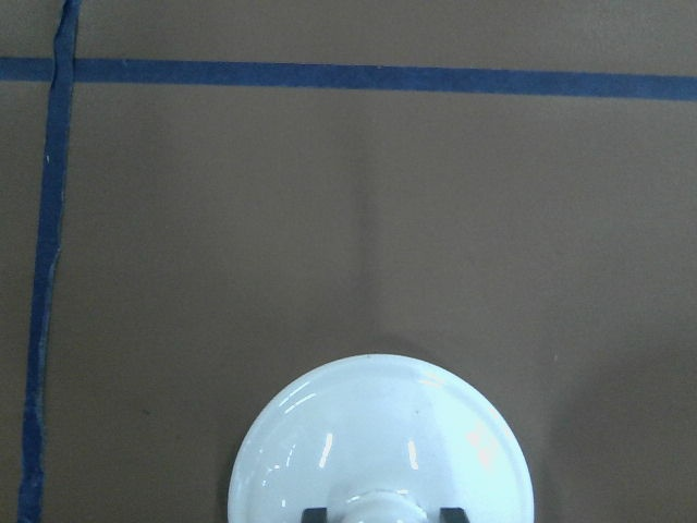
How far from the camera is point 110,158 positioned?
0.665 feet

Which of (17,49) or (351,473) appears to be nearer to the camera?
(351,473)

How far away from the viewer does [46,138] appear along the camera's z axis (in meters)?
0.204

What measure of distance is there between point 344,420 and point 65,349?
0.373ft

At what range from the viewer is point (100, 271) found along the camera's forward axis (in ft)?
0.658

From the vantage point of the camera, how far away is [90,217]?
0.202 meters

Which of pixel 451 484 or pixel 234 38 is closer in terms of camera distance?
pixel 451 484

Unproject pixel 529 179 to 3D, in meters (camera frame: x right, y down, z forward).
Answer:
(0.070, -0.032, 0.195)

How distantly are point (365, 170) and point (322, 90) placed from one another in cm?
3.6

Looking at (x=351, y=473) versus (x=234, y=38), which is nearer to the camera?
(x=351, y=473)

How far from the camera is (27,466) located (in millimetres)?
198

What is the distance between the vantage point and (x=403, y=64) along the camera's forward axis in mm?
200

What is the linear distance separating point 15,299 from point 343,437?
0.142 metres

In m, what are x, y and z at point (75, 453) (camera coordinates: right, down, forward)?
(-0.106, 0.074, 0.197)

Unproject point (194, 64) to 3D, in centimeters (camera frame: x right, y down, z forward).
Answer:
(-6.2, -8.0, 20.3)

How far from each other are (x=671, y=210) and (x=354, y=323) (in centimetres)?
12.9

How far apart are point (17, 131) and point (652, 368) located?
0.267m

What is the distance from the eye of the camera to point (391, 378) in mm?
188

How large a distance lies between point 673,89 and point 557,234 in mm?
74

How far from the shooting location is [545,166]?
0.195m

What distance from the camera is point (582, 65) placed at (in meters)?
0.198
